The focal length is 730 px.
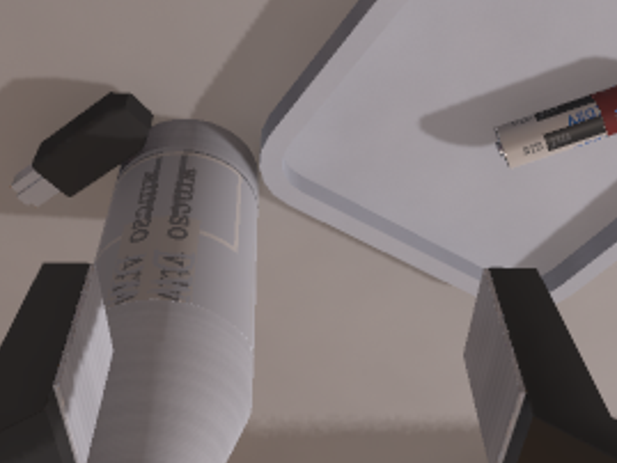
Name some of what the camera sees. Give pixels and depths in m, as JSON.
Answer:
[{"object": "bottle", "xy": [168, 363], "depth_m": 0.171}, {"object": "battery", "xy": [583, 120], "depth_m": 0.227}, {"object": "plug", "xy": [86, 150], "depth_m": 0.228}]

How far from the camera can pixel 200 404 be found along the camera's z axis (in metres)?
0.172

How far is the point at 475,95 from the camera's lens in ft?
0.766

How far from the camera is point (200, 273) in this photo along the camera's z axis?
0.630 ft

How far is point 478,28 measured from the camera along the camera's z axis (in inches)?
8.54

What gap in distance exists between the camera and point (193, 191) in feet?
0.699

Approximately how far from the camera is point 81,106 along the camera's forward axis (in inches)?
9.21
